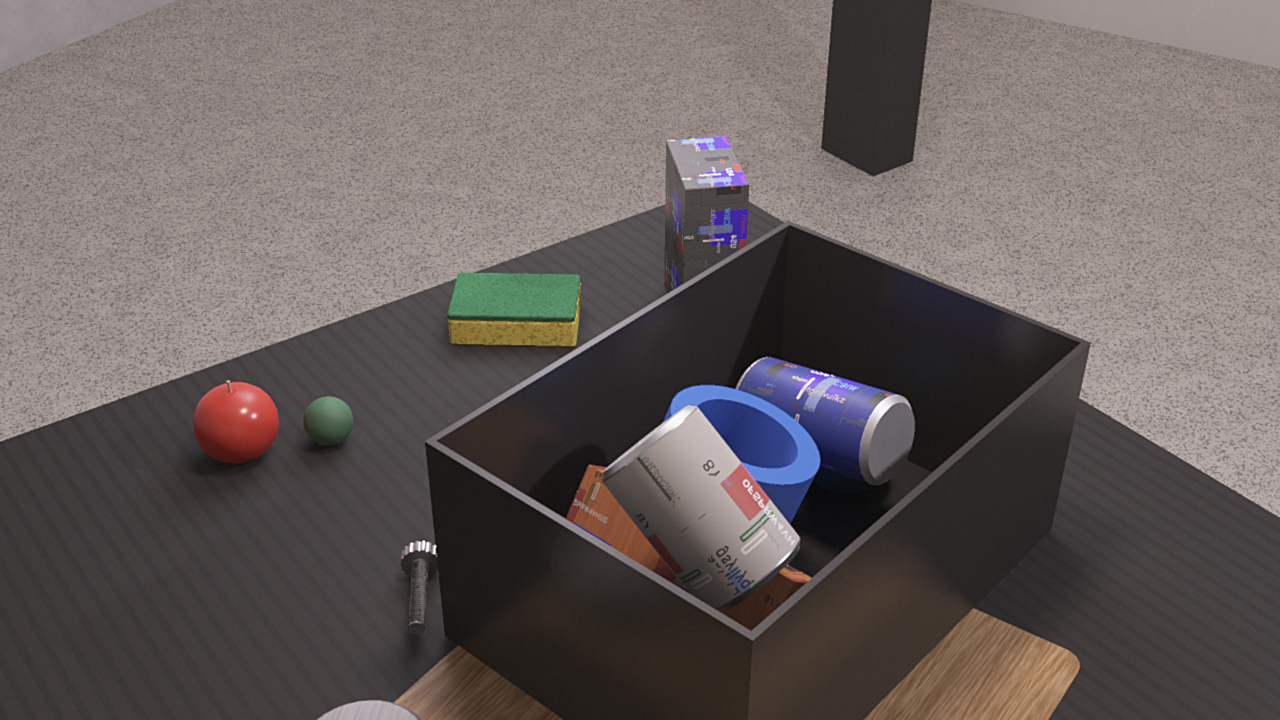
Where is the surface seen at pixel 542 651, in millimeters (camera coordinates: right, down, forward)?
(-62, 186, 931)

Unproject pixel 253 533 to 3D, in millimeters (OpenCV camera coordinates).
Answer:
(-291, 131, 1102)

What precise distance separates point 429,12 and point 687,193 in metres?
3.282

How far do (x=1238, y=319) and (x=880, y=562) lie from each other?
2349mm

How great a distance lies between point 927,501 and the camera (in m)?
0.890

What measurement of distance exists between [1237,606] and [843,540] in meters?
0.281

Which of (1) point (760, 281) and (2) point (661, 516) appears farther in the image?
(1) point (760, 281)

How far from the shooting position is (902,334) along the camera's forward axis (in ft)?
3.661

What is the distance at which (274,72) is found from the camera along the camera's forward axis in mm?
3962

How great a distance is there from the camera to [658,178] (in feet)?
11.336

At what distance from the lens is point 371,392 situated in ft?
4.108

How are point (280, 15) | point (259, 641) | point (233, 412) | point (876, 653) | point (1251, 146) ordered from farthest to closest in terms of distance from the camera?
point (280, 15)
point (1251, 146)
point (233, 412)
point (259, 641)
point (876, 653)

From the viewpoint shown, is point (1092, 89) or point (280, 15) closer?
point (1092, 89)

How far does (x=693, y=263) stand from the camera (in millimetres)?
1276

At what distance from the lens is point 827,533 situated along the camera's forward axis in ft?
3.599

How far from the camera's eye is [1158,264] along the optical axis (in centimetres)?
313.2

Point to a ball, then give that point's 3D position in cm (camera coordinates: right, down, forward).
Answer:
(328, 421), at (-24.8, 4.9, 116.6)

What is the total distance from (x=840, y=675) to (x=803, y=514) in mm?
237
